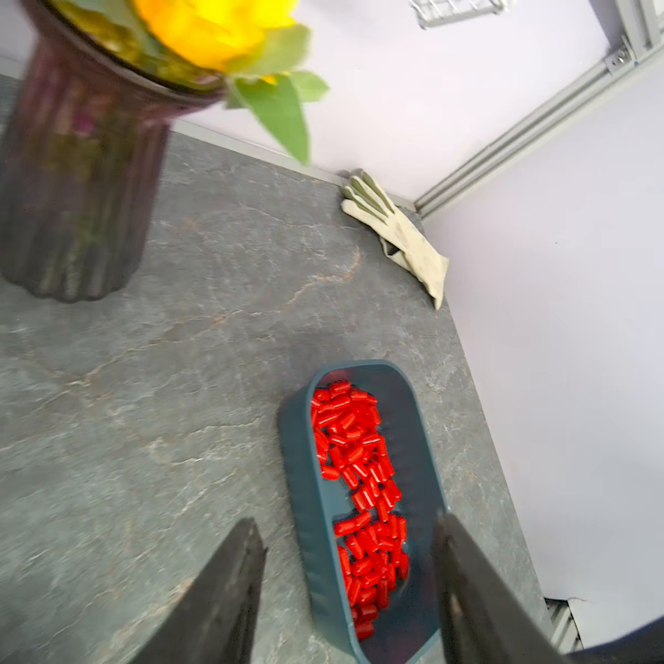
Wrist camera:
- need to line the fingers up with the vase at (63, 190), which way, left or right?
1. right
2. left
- 2
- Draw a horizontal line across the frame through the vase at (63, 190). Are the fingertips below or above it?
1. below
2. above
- 1
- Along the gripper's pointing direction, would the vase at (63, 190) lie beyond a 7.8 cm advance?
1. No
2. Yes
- 2
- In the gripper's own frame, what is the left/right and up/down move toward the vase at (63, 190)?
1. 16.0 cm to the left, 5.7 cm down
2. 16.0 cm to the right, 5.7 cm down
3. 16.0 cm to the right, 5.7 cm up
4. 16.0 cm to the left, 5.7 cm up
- 4
